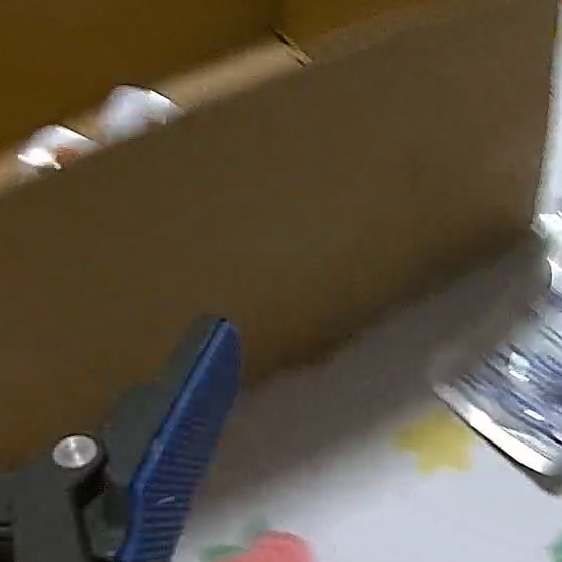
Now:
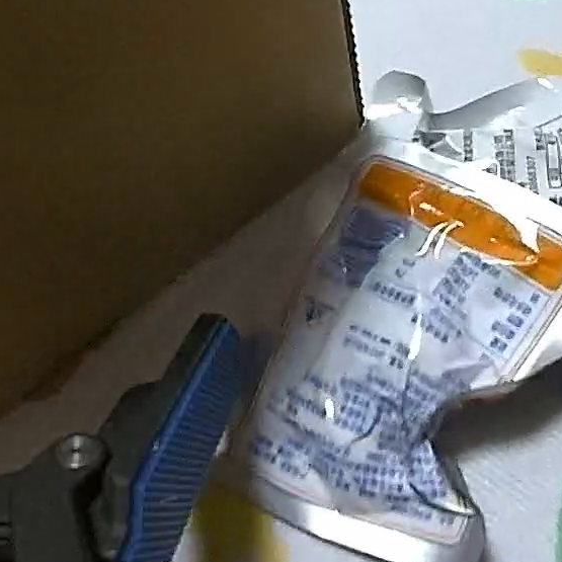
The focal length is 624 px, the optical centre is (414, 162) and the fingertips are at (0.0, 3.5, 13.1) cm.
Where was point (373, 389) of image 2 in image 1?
[546, 362]
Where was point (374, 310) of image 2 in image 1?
[559, 321]
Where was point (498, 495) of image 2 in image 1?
out of view
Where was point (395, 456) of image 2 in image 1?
[543, 403]
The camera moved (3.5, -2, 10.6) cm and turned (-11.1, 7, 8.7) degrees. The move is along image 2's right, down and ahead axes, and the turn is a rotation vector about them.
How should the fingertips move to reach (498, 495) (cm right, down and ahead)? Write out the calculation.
In image 1: out of view, so can't triangulate
Estimated depth ≈ 12.0 cm
Right of the camera ≈ 1.8 cm
Down from the camera ≈ 7.2 cm
From the fingertips = (right, down, depth) − fingertips = (1.8, 7.2, 12.0) − (0.0, 3.5, 13.1) = (1.8, 3.7, -1.1) cm
Would closing now pinch that exact spot? no
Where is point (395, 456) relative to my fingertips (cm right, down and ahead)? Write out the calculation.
In image 1: (543, 403)
Lens distortion: large, but it has little effect on this depth
Without the rotation = (543, 403) rotated by (11.1, -7, -8.7) degrees = (484, 254)
Disparity in y = 254 − 456 = -202 px
Pixels from centre = 254 − 162 = 92 px
Depth = (focal length × move down − pixels from centre × move ahead) / disparity = (624 × (-2) − 92 × 10.6) / (-202) = (-1248 − 975.2) / (-202) = -2223.2 / (-202) = 11.0 cm
Right of the camera ≈ -0.4 cm
Down from the camera ≈ 5.6 cm
From the fingertips = (right, down, depth) − fingertips = (-0.4, 5.6, 11.0) − (0.0, 3.5, 13.1) = (-0.4, 2.1, -2.1) cm
Would closing now pinch that exact spot? maybe
